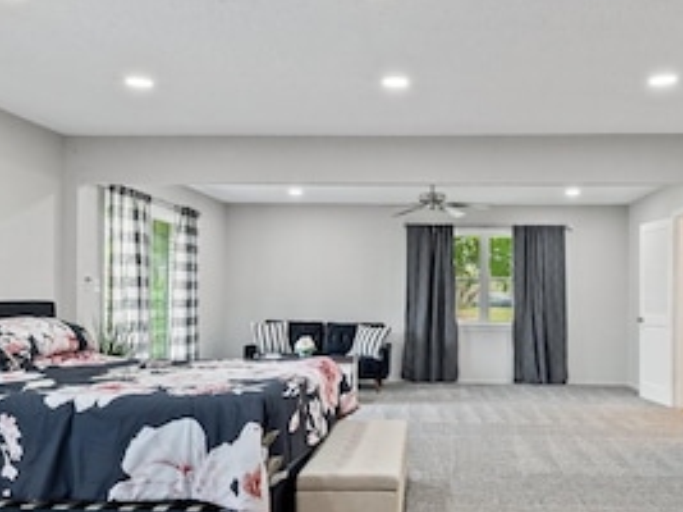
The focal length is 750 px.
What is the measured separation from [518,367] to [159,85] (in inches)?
252

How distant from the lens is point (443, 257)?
941 centimetres

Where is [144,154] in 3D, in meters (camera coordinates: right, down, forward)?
(-1.44, -0.74, 5.79)

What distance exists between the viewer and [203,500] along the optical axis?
3029mm

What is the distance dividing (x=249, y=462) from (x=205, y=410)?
0.91 feet

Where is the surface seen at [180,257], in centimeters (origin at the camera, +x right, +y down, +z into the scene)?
(-168, 3, 823)

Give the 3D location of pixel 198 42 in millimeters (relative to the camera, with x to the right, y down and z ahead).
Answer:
(-641, -980, 3586)

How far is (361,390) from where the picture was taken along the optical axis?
347 inches

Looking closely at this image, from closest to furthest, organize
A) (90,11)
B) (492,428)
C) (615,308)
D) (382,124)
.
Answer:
(90,11)
(382,124)
(492,428)
(615,308)

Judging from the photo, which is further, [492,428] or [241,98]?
[492,428]

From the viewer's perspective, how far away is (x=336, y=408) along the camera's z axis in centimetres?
450

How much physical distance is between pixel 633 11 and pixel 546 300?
6.65m

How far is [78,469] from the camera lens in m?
3.13

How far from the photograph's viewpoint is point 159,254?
791 centimetres

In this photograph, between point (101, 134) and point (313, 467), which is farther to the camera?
point (101, 134)

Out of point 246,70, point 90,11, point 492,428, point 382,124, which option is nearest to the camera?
point 90,11

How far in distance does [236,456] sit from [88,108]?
9.43 feet

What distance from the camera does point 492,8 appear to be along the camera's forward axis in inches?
119

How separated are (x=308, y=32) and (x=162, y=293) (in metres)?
5.06

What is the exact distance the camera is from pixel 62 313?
583 centimetres

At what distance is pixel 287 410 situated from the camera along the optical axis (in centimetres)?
340

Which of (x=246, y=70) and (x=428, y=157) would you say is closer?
(x=246, y=70)

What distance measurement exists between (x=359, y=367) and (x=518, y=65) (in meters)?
5.57
